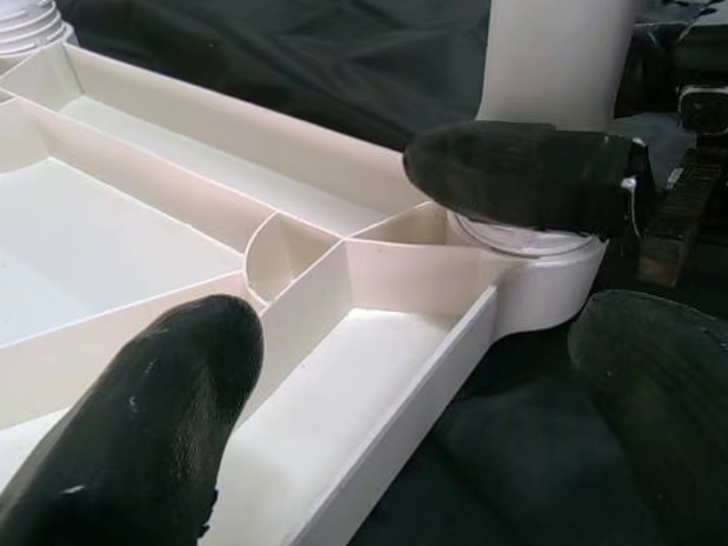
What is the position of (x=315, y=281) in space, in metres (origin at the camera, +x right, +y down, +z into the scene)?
(-0.017, 0.003, 0.192)

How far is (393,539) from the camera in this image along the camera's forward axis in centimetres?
16.6

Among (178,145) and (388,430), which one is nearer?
(388,430)

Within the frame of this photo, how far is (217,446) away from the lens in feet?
0.260

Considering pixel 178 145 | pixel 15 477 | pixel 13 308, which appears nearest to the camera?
pixel 15 477

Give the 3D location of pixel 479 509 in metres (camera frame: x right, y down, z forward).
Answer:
(0.036, 0.073, 0.171)

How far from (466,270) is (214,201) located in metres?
0.114

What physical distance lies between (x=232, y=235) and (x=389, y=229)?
76 millimetres

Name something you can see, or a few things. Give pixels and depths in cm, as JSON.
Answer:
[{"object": "corner socket", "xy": [535, 250], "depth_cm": 17.1}]

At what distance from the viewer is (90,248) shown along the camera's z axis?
0.865 ft

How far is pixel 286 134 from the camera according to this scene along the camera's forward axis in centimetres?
27.1

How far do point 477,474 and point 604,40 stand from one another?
13.2cm

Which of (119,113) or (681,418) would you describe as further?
(119,113)

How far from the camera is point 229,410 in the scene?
0.086 meters

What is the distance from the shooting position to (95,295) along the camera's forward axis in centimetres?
24.3

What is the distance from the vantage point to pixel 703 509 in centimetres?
6.5

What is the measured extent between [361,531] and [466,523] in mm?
32

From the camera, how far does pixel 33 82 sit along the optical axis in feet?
1.108
